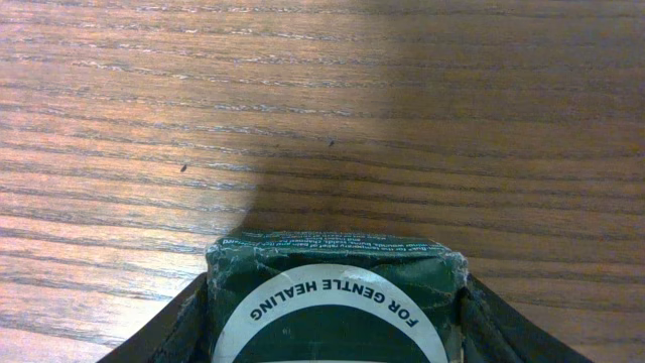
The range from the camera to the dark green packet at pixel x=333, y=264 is 0.074 m.
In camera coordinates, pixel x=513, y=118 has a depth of 0.102 m.
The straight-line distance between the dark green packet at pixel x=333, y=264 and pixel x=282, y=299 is 0.014 m.
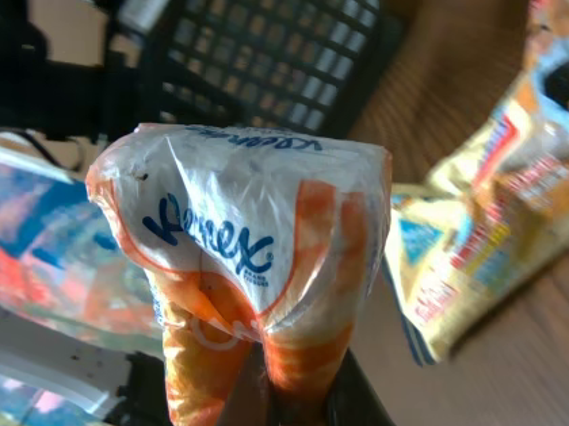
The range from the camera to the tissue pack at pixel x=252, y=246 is 0.073 m.
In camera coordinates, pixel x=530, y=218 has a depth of 0.220 m.
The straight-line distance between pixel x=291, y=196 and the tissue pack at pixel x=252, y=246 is 0.011 m.
